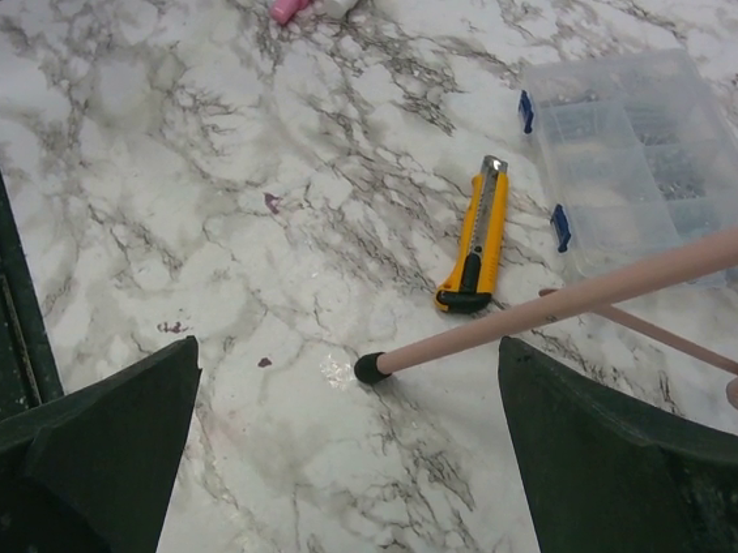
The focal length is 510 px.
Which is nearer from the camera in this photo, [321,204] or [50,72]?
[321,204]

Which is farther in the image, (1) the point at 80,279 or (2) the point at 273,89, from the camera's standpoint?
(2) the point at 273,89

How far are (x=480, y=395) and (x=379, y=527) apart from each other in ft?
0.34

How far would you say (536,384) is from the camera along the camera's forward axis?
117 millimetres

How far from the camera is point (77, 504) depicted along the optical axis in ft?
0.29

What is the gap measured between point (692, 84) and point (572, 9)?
185 mm

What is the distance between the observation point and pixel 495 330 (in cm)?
25.4

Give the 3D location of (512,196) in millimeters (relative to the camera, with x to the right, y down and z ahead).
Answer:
(117, -66, 420)

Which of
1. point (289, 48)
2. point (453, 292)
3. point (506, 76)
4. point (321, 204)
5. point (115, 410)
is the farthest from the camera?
point (289, 48)

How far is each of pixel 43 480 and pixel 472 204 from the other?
14.24 inches

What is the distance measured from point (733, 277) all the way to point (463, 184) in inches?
8.24

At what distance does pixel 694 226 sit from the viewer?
1.113 ft

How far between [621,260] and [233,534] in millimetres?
302

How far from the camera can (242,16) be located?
23.09 inches

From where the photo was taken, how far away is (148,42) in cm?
58.2

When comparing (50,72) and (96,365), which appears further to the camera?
(50,72)

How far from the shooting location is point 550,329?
359 millimetres

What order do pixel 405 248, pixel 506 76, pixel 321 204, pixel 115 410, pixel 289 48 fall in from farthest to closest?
pixel 289 48 > pixel 506 76 > pixel 321 204 > pixel 405 248 > pixel 115 410

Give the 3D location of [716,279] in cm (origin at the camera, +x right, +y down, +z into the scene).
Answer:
(24.8, 0.2, 36.2)

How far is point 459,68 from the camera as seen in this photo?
0.50 meters

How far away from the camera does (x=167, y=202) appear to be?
457 millimetres

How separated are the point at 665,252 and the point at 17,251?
49.9cm

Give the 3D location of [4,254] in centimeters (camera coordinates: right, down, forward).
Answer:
(-32.7, -1.9, 45.2)
